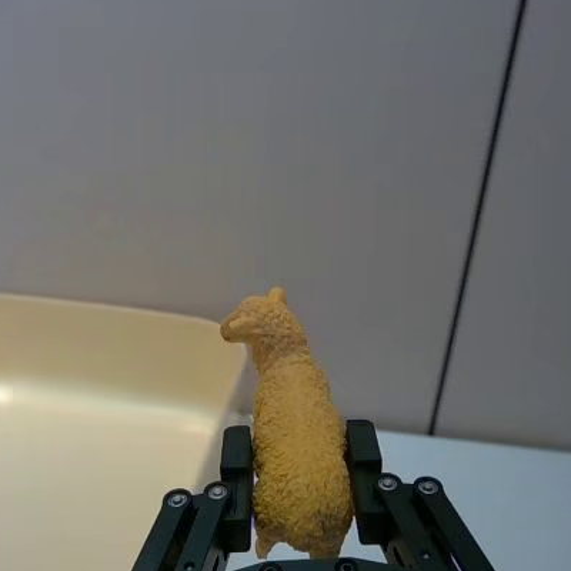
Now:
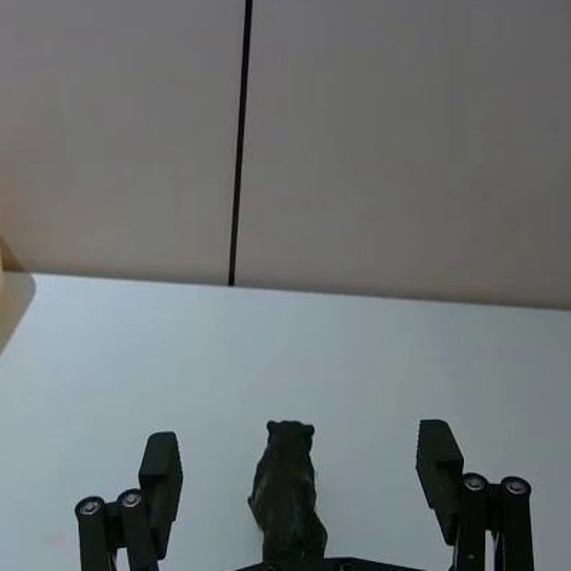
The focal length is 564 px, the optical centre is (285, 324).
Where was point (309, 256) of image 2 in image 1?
[512, 409]
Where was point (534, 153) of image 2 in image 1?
out of view
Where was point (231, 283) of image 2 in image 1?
[432, 432]
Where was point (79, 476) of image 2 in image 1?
out of view
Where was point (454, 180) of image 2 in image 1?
out of view
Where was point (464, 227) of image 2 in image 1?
out of view
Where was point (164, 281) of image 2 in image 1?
hidden
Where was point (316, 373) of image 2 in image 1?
[538, 535]
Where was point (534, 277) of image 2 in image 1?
out of view
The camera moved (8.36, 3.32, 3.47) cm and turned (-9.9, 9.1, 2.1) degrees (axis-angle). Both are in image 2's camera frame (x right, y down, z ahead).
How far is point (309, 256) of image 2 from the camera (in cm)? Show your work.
Same point in image 1: (512, 409)
Lens distortion: small
Corrected for the turn = (512, 409) rotated by (9.9, -9.1, -2.1) degrees = (413, 303)
Parallax in x = 413 - 309 = 104 px
Pixels from centre = 413 - 285 = 128 px
Depth = (focal length · move right - pixels from centre · move ahead) / parallax = (564 · 8.36 - 128 · 3.47) / 104 = (4715.04 - 444.16) / 104 = 4270.88 / 104 = 41.1 cm
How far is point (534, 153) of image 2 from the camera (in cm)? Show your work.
Same point in image 1: out of view, so can't triangulate
Depth ≈ 35.9 cm
